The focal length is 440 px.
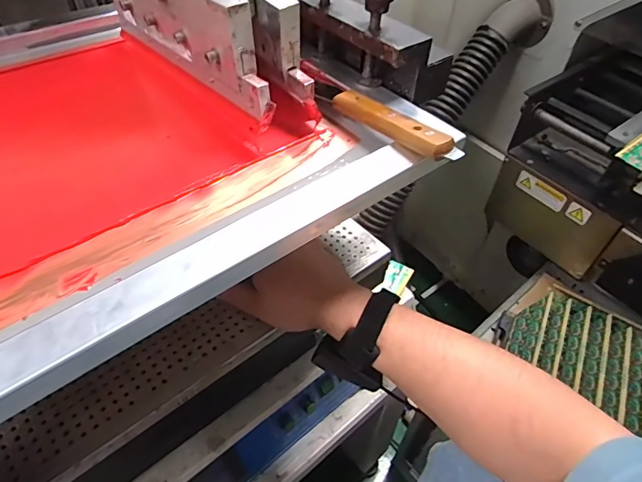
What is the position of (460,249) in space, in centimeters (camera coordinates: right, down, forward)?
(44.2, 2.7, 137.9)

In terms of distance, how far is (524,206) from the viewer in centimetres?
89.5

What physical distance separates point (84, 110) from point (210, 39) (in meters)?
0.161

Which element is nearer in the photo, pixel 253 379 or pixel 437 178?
pixel 253 379

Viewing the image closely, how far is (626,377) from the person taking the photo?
0.659 meters

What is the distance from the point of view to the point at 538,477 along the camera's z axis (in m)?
0.346

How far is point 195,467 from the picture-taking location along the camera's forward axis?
1.714ft

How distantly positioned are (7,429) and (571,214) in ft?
2.874

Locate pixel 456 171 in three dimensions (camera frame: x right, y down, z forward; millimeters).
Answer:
(385, -196, 1240)

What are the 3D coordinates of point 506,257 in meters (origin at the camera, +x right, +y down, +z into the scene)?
(0.532, 0.046, 1.248)

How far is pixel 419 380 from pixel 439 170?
3.301 feet

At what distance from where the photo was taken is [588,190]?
801 mm

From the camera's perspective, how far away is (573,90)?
2.923ft

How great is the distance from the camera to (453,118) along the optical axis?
0.900 metres

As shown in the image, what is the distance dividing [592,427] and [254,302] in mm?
297

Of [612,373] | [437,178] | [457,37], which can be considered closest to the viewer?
[612,373]

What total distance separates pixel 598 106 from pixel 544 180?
21.0 centimetres

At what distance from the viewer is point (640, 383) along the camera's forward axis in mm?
662

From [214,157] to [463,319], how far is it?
1365 mm

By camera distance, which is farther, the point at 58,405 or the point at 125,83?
the point at 125,83

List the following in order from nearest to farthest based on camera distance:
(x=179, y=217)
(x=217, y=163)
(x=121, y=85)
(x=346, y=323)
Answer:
(x=179, y=217), (x=217, y=163), (x=346, y=323), (x=121, y=85)

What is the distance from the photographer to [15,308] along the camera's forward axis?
0.842ft

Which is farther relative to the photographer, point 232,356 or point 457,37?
point 457,37
